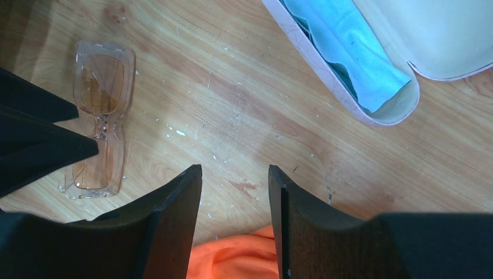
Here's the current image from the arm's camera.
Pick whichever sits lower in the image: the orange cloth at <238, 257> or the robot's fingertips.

the orange cloth at <238, 257>

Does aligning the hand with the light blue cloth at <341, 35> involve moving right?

yes

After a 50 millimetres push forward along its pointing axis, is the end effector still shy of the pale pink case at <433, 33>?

yes

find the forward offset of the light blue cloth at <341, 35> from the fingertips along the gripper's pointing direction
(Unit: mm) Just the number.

84

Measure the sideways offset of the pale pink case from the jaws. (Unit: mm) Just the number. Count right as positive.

130

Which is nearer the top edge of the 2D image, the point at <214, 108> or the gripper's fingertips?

the point at <214, 108>

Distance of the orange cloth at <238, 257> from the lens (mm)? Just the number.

196

